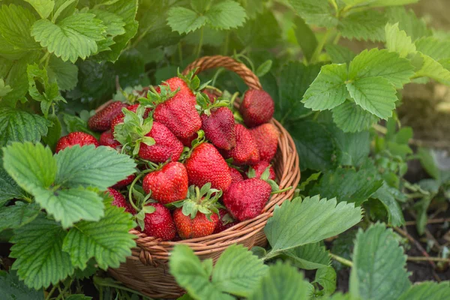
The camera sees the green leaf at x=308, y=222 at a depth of 25.7 inches.
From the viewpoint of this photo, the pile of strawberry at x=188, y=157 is 26.4 inches away.
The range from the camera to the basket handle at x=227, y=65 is 29.5 inches.
